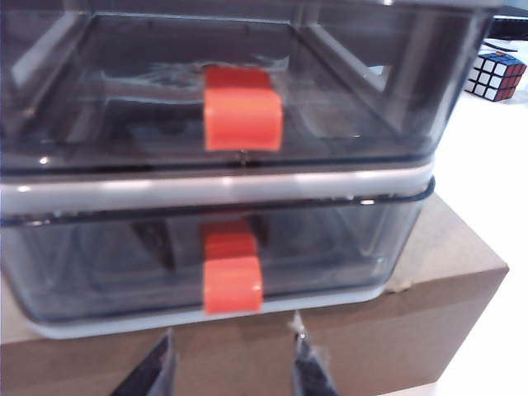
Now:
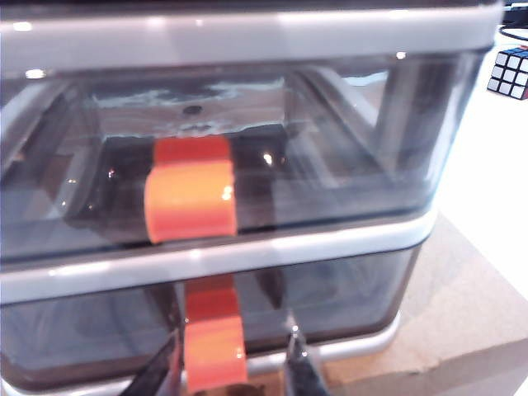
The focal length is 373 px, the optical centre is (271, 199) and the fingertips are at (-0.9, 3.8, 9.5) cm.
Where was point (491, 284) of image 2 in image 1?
[464, 238]
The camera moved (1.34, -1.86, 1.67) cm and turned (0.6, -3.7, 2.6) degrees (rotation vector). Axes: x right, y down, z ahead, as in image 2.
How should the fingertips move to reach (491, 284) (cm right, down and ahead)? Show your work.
Match in image 1: (464, 238)
Lens distortion: small
With the camera's turn undone = (464, 238) rotated by (-0.6, 3.7, -2.6) degrees = (498, 234)
Parallax in y = 234 - 284 = -50 px
Pixels from centre = 234 - 199 = 35 px
Depth = (focal length * move down - pixels from centre * move ahead) / parallax = (373 * (-1.86) - 35 * 1.67) / (-50) = (-693.78 - 58.45) / (-50) = -752.23 / (-50) = 15.0 cm
Right of the camera = (x - centre x) * depth / focal length = (491 - 271) * 15.0 / 373 = 8.8 cm
Down from the camera = (y - centre y) * depth / focal length = (284 - 199) * 15.0 / 373 = 3.4 cm
From the fingertips = (right, down, depth) - fingertips = (8.8, 3.4, 15.0) - (-0.9, 3.8, 9.5) = (9.7, -0.4, 5.5) cm
Is that point where the fingertips would close? no
